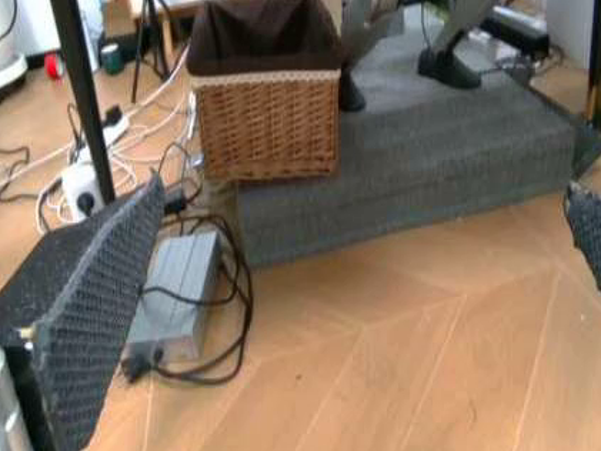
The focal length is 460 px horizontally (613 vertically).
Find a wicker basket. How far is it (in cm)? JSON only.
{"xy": [284, 69], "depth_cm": 93.0}
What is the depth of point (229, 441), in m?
0.731
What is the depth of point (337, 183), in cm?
100.8
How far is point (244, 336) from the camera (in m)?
0.882
